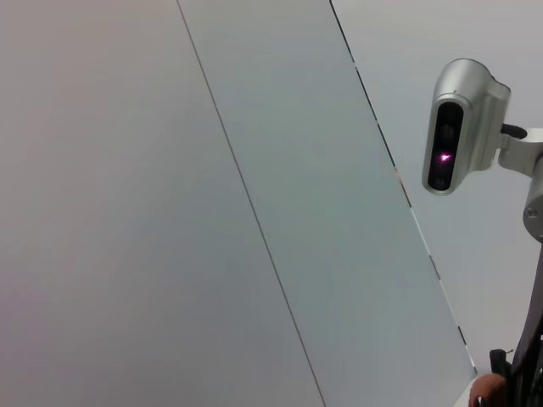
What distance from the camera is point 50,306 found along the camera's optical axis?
0.37 metres

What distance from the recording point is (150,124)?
0.50 m

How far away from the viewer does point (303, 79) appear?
0.74 meters

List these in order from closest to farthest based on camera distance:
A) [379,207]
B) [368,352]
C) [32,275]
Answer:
[32,275] < [368,352] < [379,207]

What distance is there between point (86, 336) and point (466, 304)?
0.66 metres

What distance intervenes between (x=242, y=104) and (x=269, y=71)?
0.09 m

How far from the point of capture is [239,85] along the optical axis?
2.044 feet

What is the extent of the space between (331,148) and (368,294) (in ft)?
0.69

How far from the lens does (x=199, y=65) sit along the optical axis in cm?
58.0

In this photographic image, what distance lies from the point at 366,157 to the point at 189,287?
434 millimetres

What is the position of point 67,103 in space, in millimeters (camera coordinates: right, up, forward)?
(-165, 85, 434)

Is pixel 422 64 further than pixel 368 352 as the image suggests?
Yes

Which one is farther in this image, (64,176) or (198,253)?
(198,253)

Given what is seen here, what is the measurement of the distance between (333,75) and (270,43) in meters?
0.15

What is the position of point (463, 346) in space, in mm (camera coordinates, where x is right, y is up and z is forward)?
(322, -230, 850)

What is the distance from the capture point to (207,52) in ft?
1.96

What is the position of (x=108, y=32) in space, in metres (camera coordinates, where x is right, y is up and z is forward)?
(-0.149, 0.165, 0.495)

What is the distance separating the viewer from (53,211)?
15.54 inches

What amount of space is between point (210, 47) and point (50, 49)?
210mm

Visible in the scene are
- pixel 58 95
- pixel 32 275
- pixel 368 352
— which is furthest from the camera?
pixel 368 352

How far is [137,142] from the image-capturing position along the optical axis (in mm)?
476

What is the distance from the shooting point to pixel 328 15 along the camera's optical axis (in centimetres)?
86.5

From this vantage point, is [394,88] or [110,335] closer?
[110,335]
